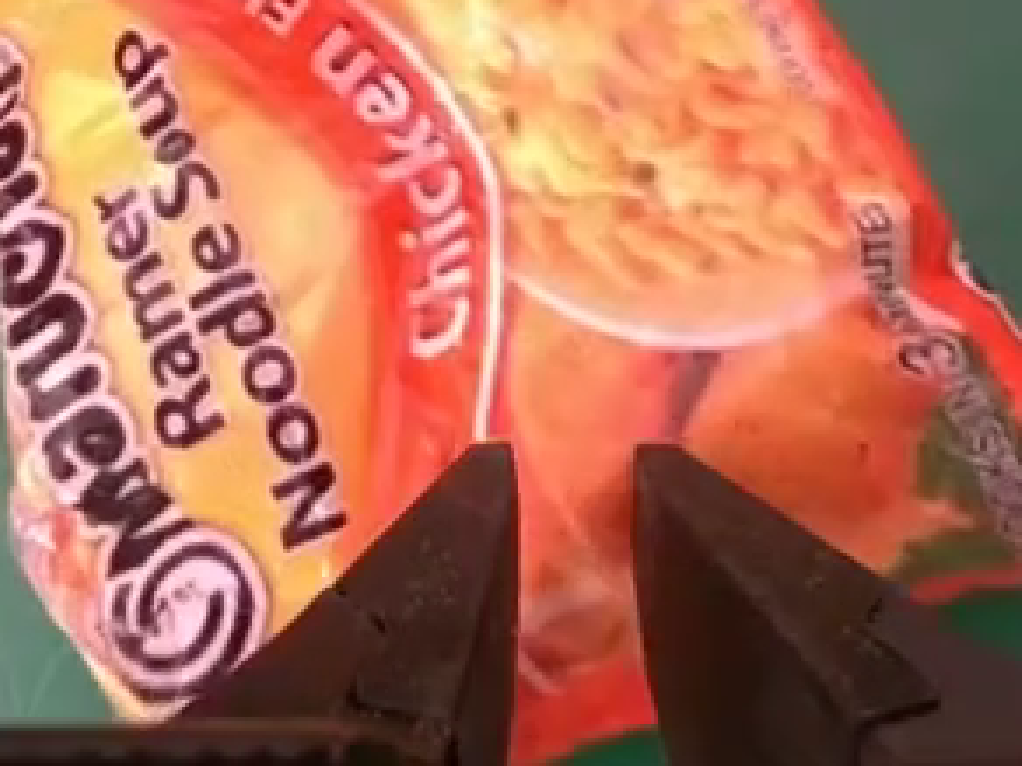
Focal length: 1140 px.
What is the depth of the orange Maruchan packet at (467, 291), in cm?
13.0
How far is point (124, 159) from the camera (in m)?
0.141
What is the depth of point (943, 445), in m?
0.111
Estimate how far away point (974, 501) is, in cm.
11.2
